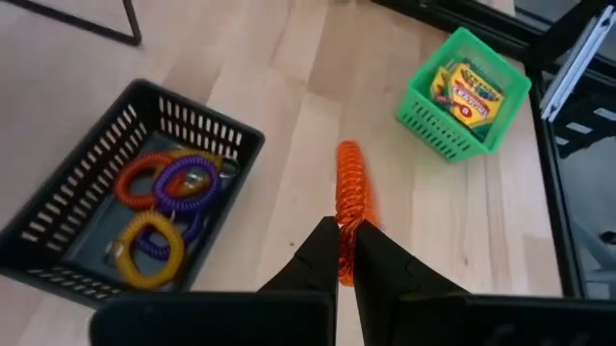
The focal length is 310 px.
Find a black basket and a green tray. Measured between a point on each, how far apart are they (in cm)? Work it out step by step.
Black basket: at (150, 113), depth ≈ 26.5 cm
Green tray: at (435, 125), depth ≈ 34.5 cm
Gap across the image ≈ 27.6 cm
Depth gap = 34.5 - 26.5 = 8.0 cm
Straight-line distance = √(gap across the image² + depth gap²) = √(27.6² + 8.0²) = 28.7 cm
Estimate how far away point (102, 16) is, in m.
0.324
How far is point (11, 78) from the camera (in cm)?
27.0
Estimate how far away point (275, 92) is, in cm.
34.4
